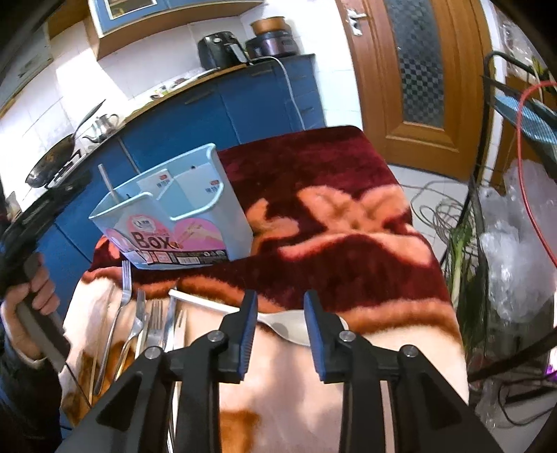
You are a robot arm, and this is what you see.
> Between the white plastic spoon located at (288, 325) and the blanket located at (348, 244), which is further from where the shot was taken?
The blanket, it's more distant.
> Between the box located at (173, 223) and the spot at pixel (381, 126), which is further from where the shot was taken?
The spot at pixel (381, 126), it's more distant.
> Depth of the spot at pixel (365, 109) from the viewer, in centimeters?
103.1 cm or so.
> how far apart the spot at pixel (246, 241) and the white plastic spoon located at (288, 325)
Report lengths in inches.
About 4.5 in apart.
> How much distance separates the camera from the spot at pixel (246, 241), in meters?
The spot at pixel (246, 241) sits about 0.238 m away.
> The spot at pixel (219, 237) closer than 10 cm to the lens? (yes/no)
no
